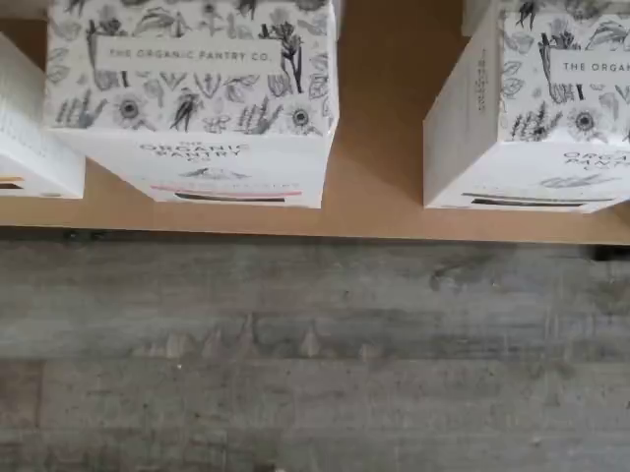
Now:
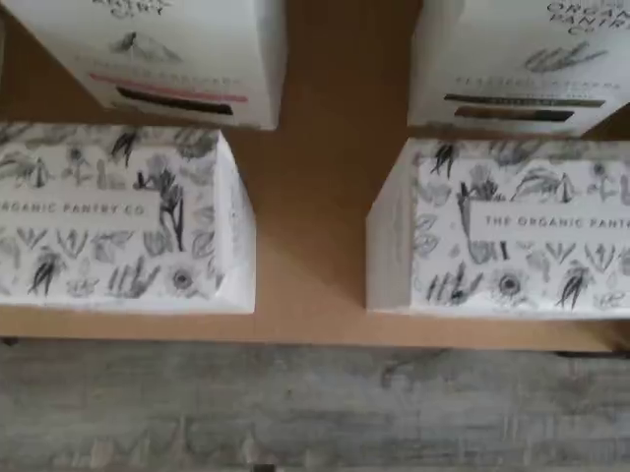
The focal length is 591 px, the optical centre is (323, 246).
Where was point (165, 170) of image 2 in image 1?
[286, 22]
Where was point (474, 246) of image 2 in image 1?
[554, 88]
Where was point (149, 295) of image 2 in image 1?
[272, 132]
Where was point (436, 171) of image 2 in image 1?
[520, 23]
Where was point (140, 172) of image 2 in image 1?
[264, 24]
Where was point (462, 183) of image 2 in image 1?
[543, 34]
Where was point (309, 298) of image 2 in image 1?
[371, 196]
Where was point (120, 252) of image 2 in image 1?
[248, 93]
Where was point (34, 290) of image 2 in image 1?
[176, 126]
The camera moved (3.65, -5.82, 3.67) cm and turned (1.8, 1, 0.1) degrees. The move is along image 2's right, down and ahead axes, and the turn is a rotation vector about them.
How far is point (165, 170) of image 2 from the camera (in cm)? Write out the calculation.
In image 1: (286, 22)
Lens distortion: small
With the camera's turn undone = (286, 22) rotated by (-1.8, -1, -0.1) degrees = (276, 43)
Disparity in y = 43 - 170 = -127 px
Pixels from centre = 43 - 246 = -203 px
Depth = (focal length × move down - pixels from centre × move ahead) / disparity = (591 × (-5.82) - (-203) × 3.67) / (-127) = (-3439.62 - (-745.01)) / (-127) = -2694.61 / (-127) = 21.2 cm
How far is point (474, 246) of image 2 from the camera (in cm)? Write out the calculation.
In image 1: (554, 88)
Lens distortion: small
With the camera's turn undone = (554, 88) rotated by (-1.8, -1, -0.1) degrees = (540, 108)
Disparity in y = 108 - 246 = -138 px
Pixels from centre = 108 - 246 = -138 px
Depth = (focal length × move down - pixels from centre × move ahead) / disparity = (591 × (-5.82) - (-138) × 3.67) / (-138) = (-3439.62 - (-506.46)) / (-138) = -2933.16 / (-138) = 21.3 cm
